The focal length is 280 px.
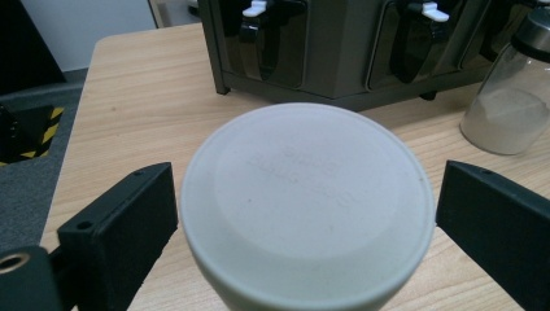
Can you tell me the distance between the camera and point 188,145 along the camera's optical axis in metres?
0.273

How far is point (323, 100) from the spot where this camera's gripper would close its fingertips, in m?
0.168

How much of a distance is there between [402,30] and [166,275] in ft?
0.865

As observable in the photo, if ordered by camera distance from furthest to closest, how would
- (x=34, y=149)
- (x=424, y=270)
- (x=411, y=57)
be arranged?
(x=34, y=149)
(x=411, y=57)
(x=424, y=270)

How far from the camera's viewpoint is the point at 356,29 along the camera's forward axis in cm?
21.8

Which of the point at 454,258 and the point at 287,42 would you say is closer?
the point at 454,258

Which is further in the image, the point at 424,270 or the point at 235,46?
the point at 235,46

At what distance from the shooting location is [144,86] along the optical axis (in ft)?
1.159

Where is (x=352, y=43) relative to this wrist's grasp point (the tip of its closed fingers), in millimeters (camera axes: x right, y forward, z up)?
(52, 112, 98)

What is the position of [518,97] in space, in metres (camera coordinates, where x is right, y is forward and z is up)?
(0.196, 0.225, 0.047)

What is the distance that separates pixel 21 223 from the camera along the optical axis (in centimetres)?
82.0

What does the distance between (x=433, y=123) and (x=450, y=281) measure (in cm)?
16.2

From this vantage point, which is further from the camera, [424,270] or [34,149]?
[34,149]

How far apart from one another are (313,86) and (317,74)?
0.013 m

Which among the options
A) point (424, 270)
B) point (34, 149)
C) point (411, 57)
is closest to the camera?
point (424, 270)

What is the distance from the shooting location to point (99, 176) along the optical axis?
25.4 centimetres

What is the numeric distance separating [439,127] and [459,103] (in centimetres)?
5.8

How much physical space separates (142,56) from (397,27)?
1.138ft

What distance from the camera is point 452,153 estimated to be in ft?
0.840

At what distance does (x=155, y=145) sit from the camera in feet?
0.909

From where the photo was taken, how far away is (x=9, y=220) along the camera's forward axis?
0.828 meters

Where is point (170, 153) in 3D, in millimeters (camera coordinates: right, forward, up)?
(-100, 268, 2)

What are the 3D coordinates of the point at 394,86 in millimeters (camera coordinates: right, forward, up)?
(120, 282, 70)

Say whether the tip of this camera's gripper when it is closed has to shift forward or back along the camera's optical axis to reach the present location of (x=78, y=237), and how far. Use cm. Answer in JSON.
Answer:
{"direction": "back", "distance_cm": 5.7}

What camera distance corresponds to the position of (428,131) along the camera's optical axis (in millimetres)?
278

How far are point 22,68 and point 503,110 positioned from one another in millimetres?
1667

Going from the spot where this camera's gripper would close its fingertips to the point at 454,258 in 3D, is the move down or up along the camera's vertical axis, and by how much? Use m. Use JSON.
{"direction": "down", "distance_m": 0.063}
